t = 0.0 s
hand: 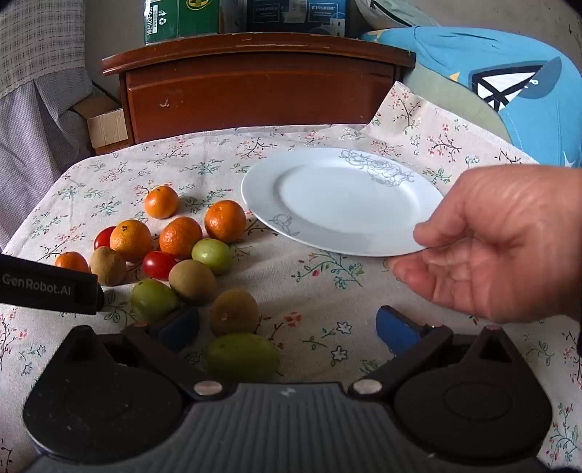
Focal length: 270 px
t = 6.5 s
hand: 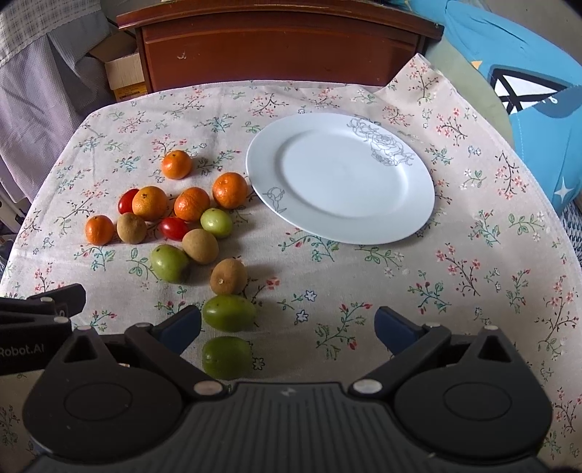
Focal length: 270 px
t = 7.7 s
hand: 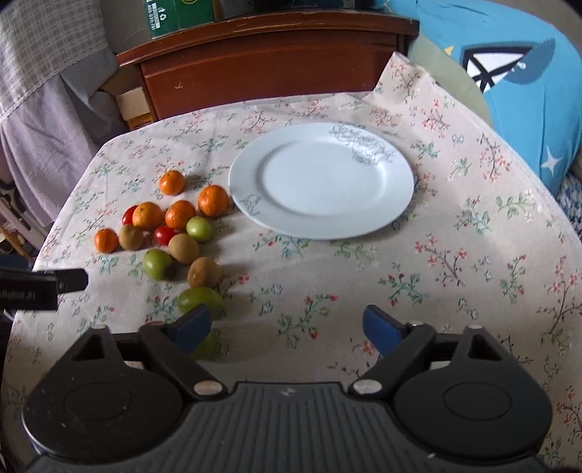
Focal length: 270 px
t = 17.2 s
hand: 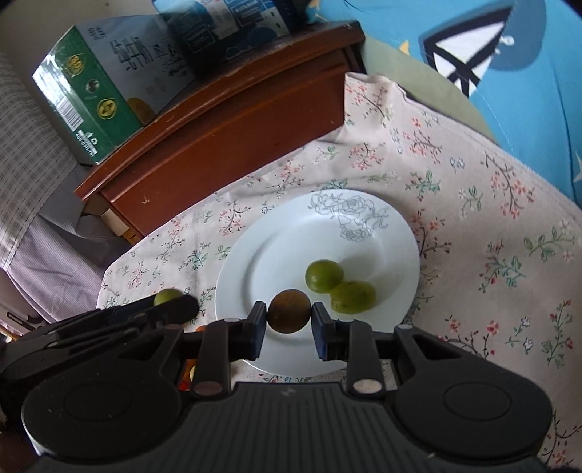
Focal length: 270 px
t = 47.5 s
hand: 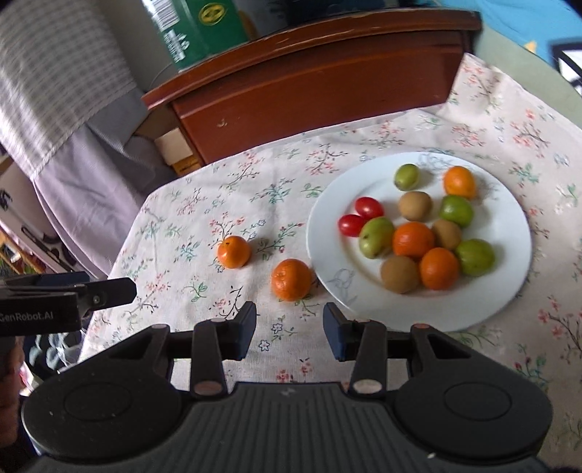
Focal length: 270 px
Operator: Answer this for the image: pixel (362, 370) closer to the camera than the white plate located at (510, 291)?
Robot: Yes.
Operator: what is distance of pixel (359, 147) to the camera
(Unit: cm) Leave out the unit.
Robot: 31.3
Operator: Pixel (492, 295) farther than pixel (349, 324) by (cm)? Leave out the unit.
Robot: 4.8
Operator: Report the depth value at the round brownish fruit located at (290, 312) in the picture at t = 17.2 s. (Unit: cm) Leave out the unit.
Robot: 13.7
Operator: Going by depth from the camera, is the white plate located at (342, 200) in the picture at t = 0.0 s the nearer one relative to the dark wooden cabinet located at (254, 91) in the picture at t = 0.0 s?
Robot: Yes.
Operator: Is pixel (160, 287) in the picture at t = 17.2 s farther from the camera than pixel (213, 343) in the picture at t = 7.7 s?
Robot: Yes.
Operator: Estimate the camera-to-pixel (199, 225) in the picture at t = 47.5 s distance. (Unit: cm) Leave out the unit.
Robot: 33.8
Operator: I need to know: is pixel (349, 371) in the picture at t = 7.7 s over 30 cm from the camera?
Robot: No.
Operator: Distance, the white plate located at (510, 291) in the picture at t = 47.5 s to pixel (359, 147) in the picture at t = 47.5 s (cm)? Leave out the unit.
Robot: 24.0
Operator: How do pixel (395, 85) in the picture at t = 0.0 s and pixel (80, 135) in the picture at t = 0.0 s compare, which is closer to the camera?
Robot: pixel (395, 85) in the picture at t = 0.0 s
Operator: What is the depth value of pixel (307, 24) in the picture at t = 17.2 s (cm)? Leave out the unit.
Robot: 39.5
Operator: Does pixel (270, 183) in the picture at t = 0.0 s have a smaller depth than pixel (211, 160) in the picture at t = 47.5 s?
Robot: Yes.
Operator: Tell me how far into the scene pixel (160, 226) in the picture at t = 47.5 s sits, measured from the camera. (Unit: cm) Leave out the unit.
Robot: 37.2
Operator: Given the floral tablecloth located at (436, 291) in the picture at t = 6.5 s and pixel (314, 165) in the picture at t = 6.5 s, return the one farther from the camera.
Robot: pixel (314, 165) in the picture at t = 6.5 s
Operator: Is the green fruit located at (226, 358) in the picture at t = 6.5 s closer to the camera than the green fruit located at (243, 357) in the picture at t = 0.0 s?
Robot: No.
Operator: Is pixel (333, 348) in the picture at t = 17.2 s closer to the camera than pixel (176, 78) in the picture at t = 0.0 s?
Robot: Yes.
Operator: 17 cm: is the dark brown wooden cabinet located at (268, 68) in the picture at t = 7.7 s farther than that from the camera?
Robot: Yes.
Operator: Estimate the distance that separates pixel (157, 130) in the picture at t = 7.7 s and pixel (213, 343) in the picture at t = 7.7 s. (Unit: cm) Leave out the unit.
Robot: 40.3
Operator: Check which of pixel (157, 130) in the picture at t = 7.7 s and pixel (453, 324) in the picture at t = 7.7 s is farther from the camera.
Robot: pixel (157, 130) in the picture at t = 7.7 s
